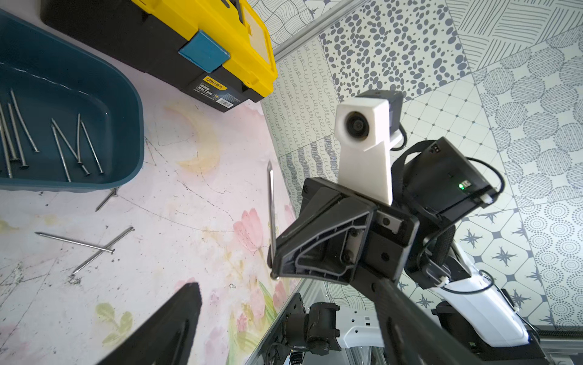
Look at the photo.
Prompt: Is the teal plastic storage tub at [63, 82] beyond where the jaws end up after a 10 centimeters advance along their pointing direction?
[a] Yes
[b] No
Response: [a] Yes

Prompt: Is the teal plastic storage tub left or right of the gripper, and by how much?
[a] 29.5 centimeters right
[b] 29.5 centimeters left
Response: [b] 29.5 centimeters left

Prompt: fingertips to the nail at [45, 234], forward component along the approach axis only?
[a] 6.5 centimeters
[b] 11.3 centimeters
Response: [b] 11.3 centimeters

Prompt: The nail at [45, 234] is to the right of the end effector, true?
[a] No
[b] Yes
Response: [a] No

Prompt: In the image seen by the wrist camera, must the arm shift upward or downward to aim at the teal plastic storage tub?
[a] down
[b] up
Response: [b] up

